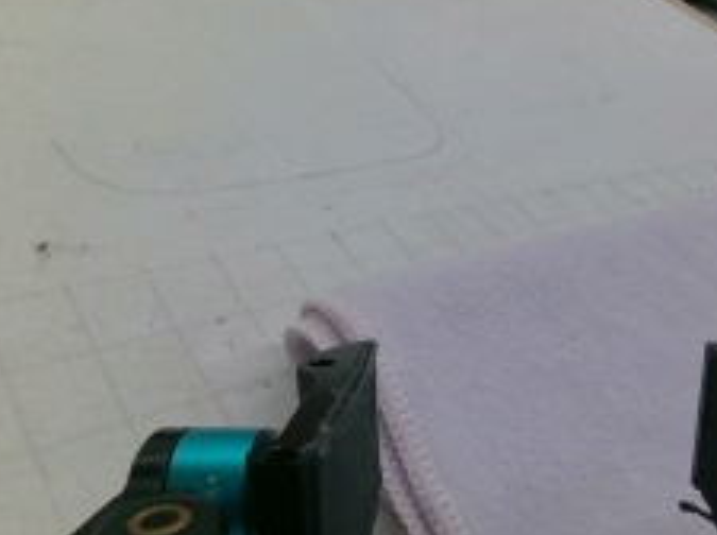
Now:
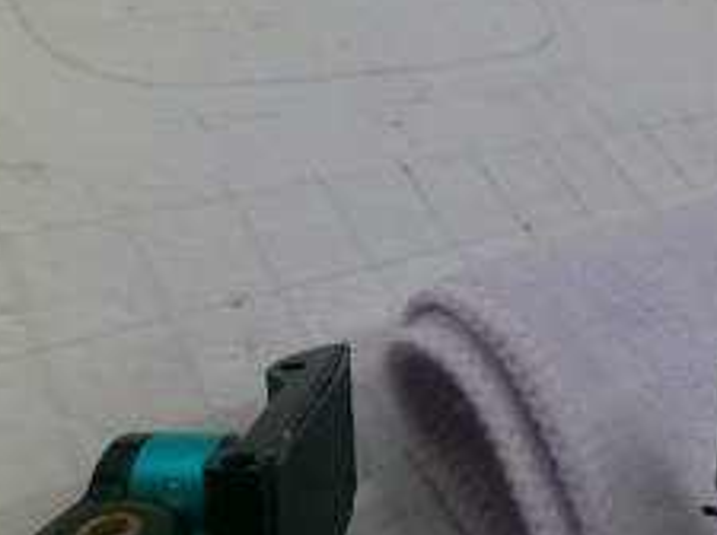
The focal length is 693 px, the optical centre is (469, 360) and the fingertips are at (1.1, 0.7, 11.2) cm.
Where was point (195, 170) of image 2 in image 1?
[188, 243]
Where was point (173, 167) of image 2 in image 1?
[173, 242]
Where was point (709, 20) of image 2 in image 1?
[568, 121]
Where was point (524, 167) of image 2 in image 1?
[420, 229]
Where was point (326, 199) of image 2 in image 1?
[278, 256]
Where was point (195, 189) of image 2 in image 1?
[189, 255]
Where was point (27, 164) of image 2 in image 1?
[78, 245]
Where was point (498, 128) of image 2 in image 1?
[401, 206]
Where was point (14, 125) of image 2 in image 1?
[68, 223]
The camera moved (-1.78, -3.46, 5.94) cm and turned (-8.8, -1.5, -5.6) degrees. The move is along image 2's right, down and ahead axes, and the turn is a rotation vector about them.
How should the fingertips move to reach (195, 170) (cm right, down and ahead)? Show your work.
Match in image 1: (188, 243)
Lens distortion: small
Corrected for the turn = (188, 243) rotated by (8.8, 1.5, 5.6) degrees = (216, 104)
Disparity in y = 104 - 170 = -66 px
Pixels from centre = 104 - 360 = -256 px
Depth = (focal length · move down - pixels from centre · move ahead) / disparity = (693 · (-3.46) - (-256) · 5.94) / (-66) = (-2397.78 - (-1520.64)) / (-66) = -877.14 / (-66) = 13.3 cm
Right of the camera = (x - centre x) · depth / focal length = (195 - 469) · 13.3 / 693 = -5.3 cm
Down from the camera = (y - centre y) · depth / focal length = (170 - 360) · 13.3 / 693 = -3.6 cm
Offset = (right, down, depth) - fingertips = (-5.3, -3.6, 13.3) - (1.1, 0.7, 11.2) = (-6.4, -4.3, 2.1) cm
If I closed now, would that point be between the fingertips? no
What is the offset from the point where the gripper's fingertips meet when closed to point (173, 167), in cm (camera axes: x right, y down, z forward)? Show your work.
Match in image 1: (173, 242)
Lens distortion: small
Corrected for the turn = (173, 242) rotated by (8.8, 1.5, 5.6) degrees = (201, 102)
Disparity in y = 102 - 167 = -65 px
Pixels from centre = 102 - 360 = -258 px
Depth = (focal length · move down - pixels from centre · move ahead) / disparity = (693 · (-3.46) - (-258) · 5.94) / (-65) = (-2397.78 - (-1532.52)) / (-65) = -865.26 / (-65) = 13.3 cm
Right of the camera = (x - centre x) · depth / focal length = (173 - 469) · 13.3 / 693 = -5.7 cm
Down from the camera = (y - centre y) · depth / focal length = (167 - 360) · 13.3 / 693 = -3.7 cm
Offset = (right, down, depth) - fingertips = (-5.7, -3.7, 13.3) - (1.1, 0.7, 11.2) = (-6.8, -4.4, 2.1) cm
If I closed now, would that point be between the fingertips? no
